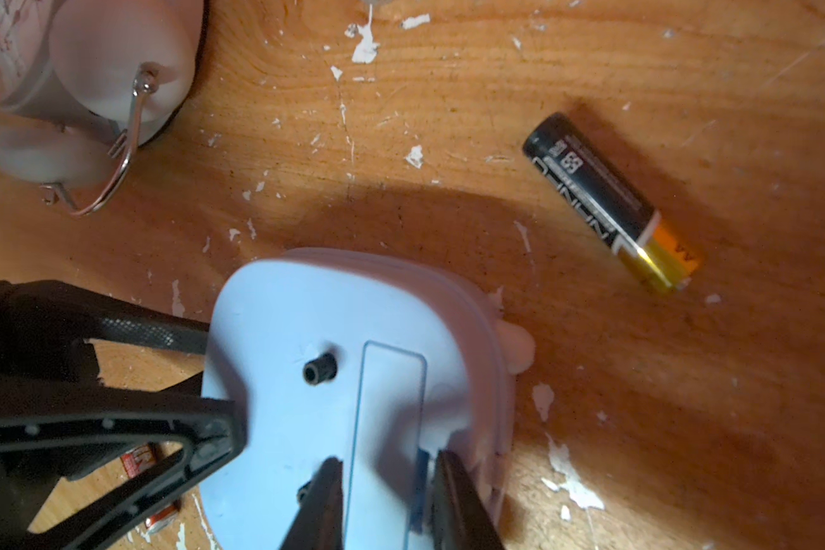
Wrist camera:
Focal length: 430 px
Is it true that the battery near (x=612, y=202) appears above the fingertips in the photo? Yes.
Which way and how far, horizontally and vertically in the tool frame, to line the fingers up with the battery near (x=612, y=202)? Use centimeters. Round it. The gripper should go 5 cm to the right and 5 cm up.
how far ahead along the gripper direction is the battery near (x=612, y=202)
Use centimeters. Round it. 3 cm ahead.
